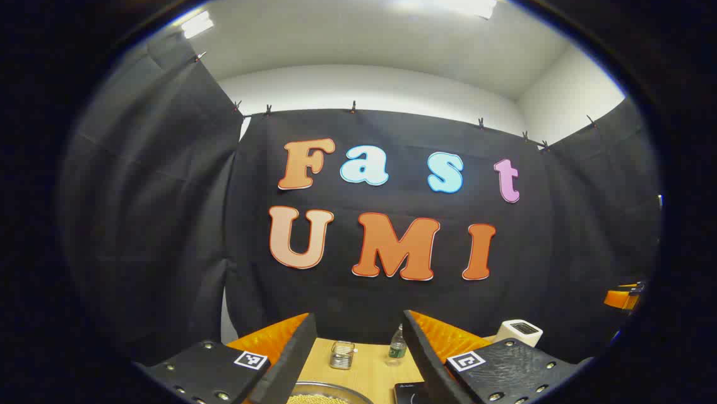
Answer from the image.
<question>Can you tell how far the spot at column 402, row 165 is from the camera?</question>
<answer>929 mm</answer>
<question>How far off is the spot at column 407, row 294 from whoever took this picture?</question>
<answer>819 mm</answer>
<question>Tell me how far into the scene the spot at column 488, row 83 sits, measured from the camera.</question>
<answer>1183 mm</answer>
